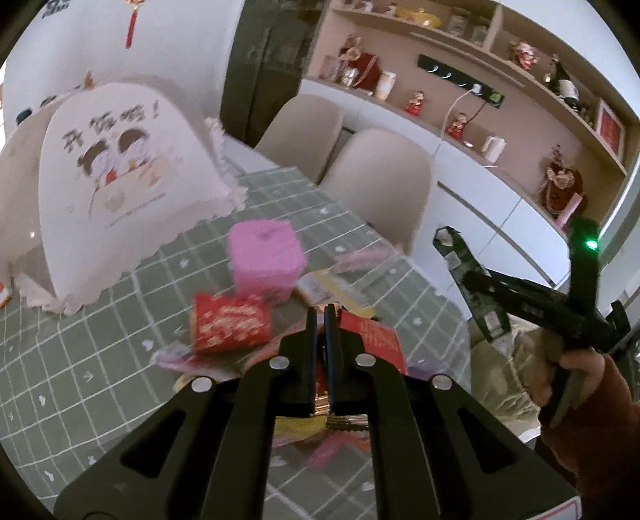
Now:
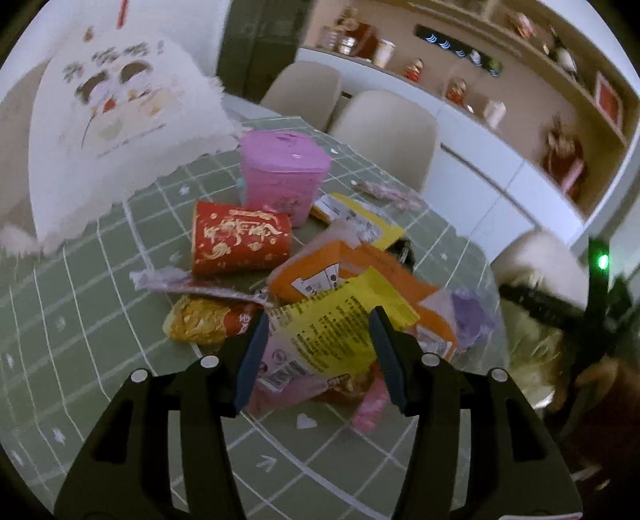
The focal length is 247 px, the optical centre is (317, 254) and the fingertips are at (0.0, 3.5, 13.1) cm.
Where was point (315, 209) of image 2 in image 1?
[297, 289]
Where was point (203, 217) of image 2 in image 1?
[200, 315]
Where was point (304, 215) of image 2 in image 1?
[287, 296]
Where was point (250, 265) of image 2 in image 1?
[237, 348]
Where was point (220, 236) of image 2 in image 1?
[213, 332]
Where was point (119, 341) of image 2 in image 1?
[140, 395]
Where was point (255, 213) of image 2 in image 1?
[241, 308]
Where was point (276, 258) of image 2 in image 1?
[258, 343]
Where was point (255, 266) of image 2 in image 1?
[241, 348]
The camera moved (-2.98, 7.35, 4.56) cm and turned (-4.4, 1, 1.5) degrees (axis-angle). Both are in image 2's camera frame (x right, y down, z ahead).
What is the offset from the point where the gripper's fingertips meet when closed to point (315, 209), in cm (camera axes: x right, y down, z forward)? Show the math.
Same point in image 1: (297, 289)
Lens distortion: small
Without the rotation = (297, 289) rotated by (4.4, -1, -1.5) degrees = (293, 270)
Disparity in y = 270 − 209 = 61 px
Pixels from centre = 270 − 254 = 16 px
Depth = (focal length × move down − pixels from centre × move ahead) ÷ disparity = (247 × 7.35 − 16 × 4.56) ÷ 61 = (1815.45 − 72.96) ÷ 61 = 1742.49 ÷ 61 = 28.6 cm
Right of the camera = (x − centre x) × depth ÷ focal length = (315 − 317) × 28.6 ÷ 247 = -0.2 cm
Down from the camera = (y − centre y) × depth ÷ focal length = (209 − 254) × 28.6 ÷ 247 = -5.2 cm
Offset = (right, down, depth) − fingertips = (-0.2, -5.2, 28.6) − (0.0, 3.5, 13.1) = (-0.2, -8.7, 15.5) cm
Is that point where the fingertips would close? no
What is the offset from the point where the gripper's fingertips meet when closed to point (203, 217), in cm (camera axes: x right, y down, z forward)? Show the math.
Same point in image 1: (200, 315)
Lens distortion: too large to triangulate
Estimated depth ≈ 17.2 cm
Right of the camera ≈ -8.7 cm
Down from the camera ≈ -2.9 cm
Offset = (right, down, depth) − fingertips = (-8.7, -2.9, 17.2) − (0.0, 3.5, 13.1) = (-8.7, -6.4, 4.1) cm
Is that point where the fingertips would close? no
